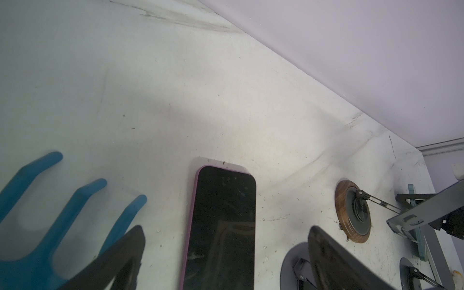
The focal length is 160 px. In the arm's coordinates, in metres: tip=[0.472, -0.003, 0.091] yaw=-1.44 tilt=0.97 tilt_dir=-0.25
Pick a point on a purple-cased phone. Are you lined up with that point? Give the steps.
Purple-cased phone: pixel (221, 225)
Spot straight below the gripper: (195, 229)
Gap right in the image ≈ 0.024 m
Gap up in the image ≈ 0.002 m
Image right, in the arm's axes = (cos(yaw), sin(yaw)) = (cos(-1.44), sin(-1.44)) = (0.130, -0.991)
Image up, in the arm's axes = (-sin(yaw), cos(yaw)) = (0.991, 0.130)
Move = gap right × image right + gap up × image up = 0.024 × (0.130, -0.991) + 0.002 × (0.991, 0.130) = (0.005, -0.024) m
Goal = tip + move = (0.472, -0.003) + (0.005, -0.024) = (0.477, -0.027) m
Distance to move = √(0.005² + (-0.024)²) = 0.025 m
Lined up (within 0.02 m)? 0.025 ≥ 0.02, so no
